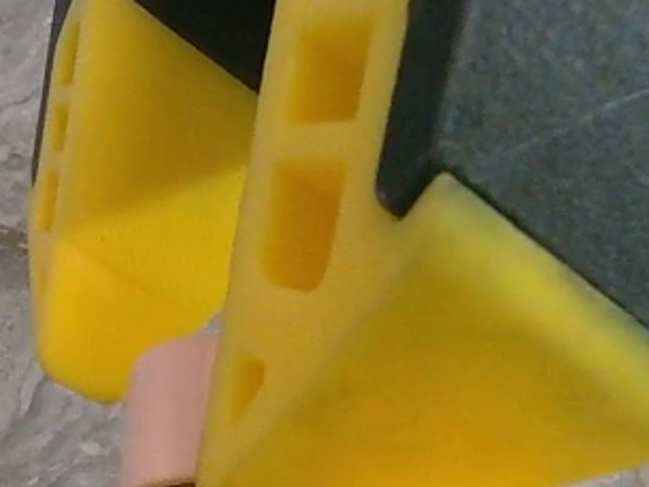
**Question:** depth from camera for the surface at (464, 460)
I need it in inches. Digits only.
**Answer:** 2.6

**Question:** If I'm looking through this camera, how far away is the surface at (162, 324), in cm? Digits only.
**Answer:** 13.0

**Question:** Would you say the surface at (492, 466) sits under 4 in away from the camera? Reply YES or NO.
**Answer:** YES

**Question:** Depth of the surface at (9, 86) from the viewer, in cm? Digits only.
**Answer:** 44.1

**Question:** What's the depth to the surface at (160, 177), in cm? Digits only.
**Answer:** 12.9

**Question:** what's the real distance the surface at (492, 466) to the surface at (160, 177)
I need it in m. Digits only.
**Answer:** 0.079

